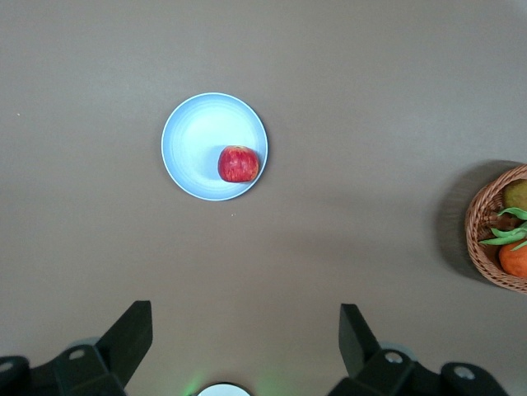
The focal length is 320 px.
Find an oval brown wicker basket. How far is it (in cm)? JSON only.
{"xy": [487, 202], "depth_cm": 56.9}
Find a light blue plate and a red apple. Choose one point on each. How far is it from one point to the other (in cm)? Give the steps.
Light blue plate: at (211, 121), depth ~ 60.1 cm
Red apple: at (239, 167), depth ~ 55.5 cm
Difference in the image plane ~ 10.7 cm
Depth difference = 60.1 - 55.5 = 4.6 cm
Total distance = sqrt(difference in the image plane**2 + depth difference**2) = sqrt(10.7**2 + 4.6**2) = 11.6 cm
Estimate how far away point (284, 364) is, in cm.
70.8
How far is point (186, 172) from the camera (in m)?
0.616
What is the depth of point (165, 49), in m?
0.586
